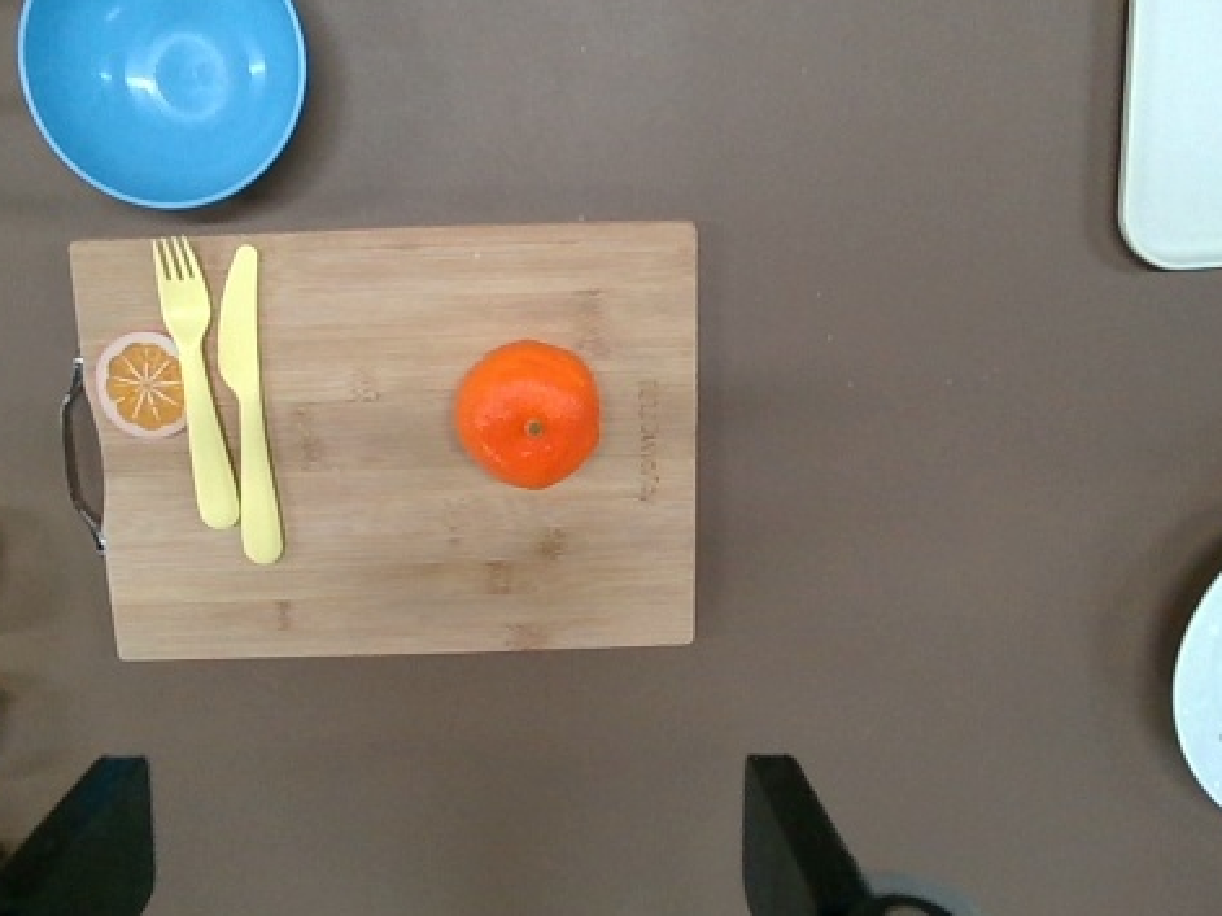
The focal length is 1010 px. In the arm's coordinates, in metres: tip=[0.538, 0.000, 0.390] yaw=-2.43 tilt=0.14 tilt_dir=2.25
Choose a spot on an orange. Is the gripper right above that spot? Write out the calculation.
Orange: pixel (525, 406)
Going straight down, the gripper lands at: (495, 364)
Gap right in the image ≈ 0.015 m
Gap up in the image ≈ -0.018 m
Image right, in the arm's axes = (cos(yaw), sin(yaw)) = (cos(-2.43), sin(-2.43)) = (-0.757, -0.653)
Image up, in the arm's axes = (-sin(yaw), cos(yaw)) = (0.653, -0.757)
Move = gap right × image right + gap up × image up = 0.015 × (-0.757, -0.653) + (-0.018) × (0.653, -0.757) = (-0.023, 0.004) m
Goal = tip + move = (0.538, 0.000) + (-0.023, 0.004) = (0.515, 0.004) m
Distance to move = √((-0.023)² + 0.004²) = 0.023 m
Lined up (within 0.02 m)? 0.023 ≥ 0.02, so no
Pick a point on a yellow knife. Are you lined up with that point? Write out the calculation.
Yellow knife: pixel (237, 315)
Going straight down, the gripper lands at: (495, 364)
Gap right in the image ≈ -0.136 m
Gap up in the image ≈ 0.021 m
Image right, in the arm's axes = (cos(yaw), sin(yaw)) = (cos(-2.43), sin(-2.43)) = (-0.757, -0.653)
Image up, in the arm's axes = (-sin(yaw), cos(yaw)) = (0.653, -0.757)
Move = gap right × image right + gap up × image up = -0.136 × (-0.757, -0.653) + 0.021 × (0.653, -0.757) = (0.117, 0.073) m
Goal = tip + move = (0.538, 0.000) + (0.117, 0.073) = (0.655, 0.073) m
Distance to move = √(0.117² + 0.073²) = 0.138 m
Lined up (within 0.02 m)? 0.138 ≥ 0.02, so no
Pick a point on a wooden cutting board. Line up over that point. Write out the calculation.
Wooden cutting board: pixel (416, 556)
Going straight down, the gripper lands at: (495, 364)
Gap right in the image ≈ -0.047 m
Gap up in the image ≈ -0.116 m
Image right, in the arm's axes = (cos(yaw), sin(yaw)) = (cos(-2.43), sin(-2.43)) = (-0.757, -0.653)
Image up, in the arm's axes = (-sin(yaw), cos(yaw)) = (0.653, -0.757)
Move = gap right × image right + gap up × image up = -0.047 × (-0.757, -0.653) + (-0.116) × (0.653, -0.757) = (-0.040, 0.119) m
Goal = tip + move = (0.538, 0.000) + (-0.040, 0.119) = (0.498, 0.119) m
Distance to move = √((-0.040)² + 0.119²) = 0.126 m
Lined up before the move (within 0.02 m)? 0.126 ≥ 0.02, so no
